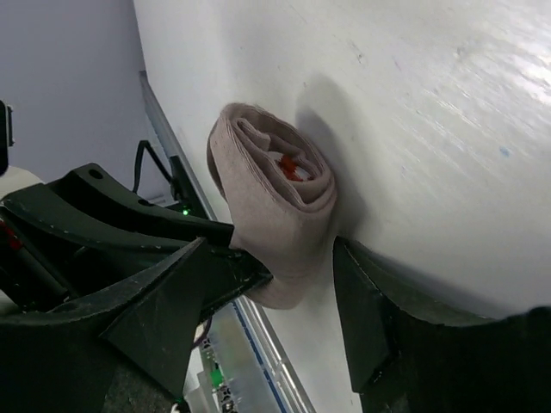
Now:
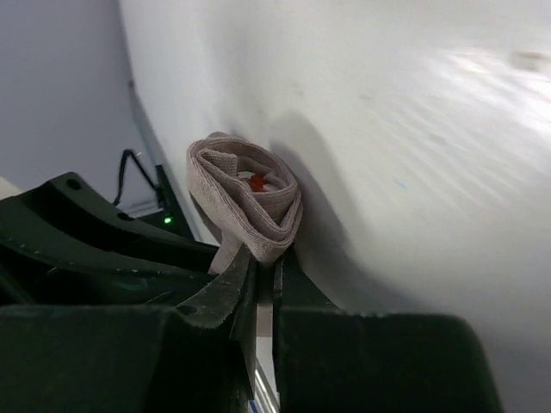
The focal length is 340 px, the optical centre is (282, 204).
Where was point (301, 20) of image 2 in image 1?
out of view
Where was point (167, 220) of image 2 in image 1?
[185, 212]
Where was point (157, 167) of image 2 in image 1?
[172, 158]
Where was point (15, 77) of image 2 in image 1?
[26, 70]
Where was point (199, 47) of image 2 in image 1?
[221, 25]
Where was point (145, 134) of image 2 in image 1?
[158, 126]
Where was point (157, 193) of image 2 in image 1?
[173, 184]
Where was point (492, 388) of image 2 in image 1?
on the gripper
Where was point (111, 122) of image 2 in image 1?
[123, 115]
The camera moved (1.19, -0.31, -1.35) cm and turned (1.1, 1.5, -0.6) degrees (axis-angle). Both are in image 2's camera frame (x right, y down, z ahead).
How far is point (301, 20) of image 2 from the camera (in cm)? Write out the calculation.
In image 1: out of view, so can't triangulate
Estimated depth: about 10.8 cm
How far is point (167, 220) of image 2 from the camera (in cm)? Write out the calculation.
In image 1: (185, 212)
Lens distortion: small
Corrected for the turn = (185, 212) rotated by (-1.1, -1.5, 0.6) degrees = (175, 218)
Shift in x = 175 - 167 = 8 px, too small to triangulate
Estimated depth: about 41.3 cm
